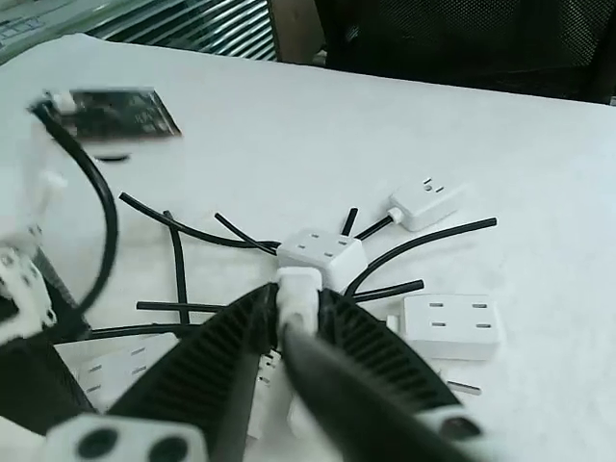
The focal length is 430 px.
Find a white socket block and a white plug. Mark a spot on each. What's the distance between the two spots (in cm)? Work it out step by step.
White socket block: pixel (339, 255), depth ≈ 24.6 cm
White plug: pixel (449, 326), depth ≈ 22.7 cm
Gap across the image ≈ 6.7 cm
Depth gap = 24.6 − 22.7 = 1.9 cm
Distance = √(gap across the image² + depth gap²) = √(6.7² + 1.9²) = 7.0 cm
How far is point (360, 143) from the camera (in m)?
0.38
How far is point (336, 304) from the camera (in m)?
0.12
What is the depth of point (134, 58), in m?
0.55
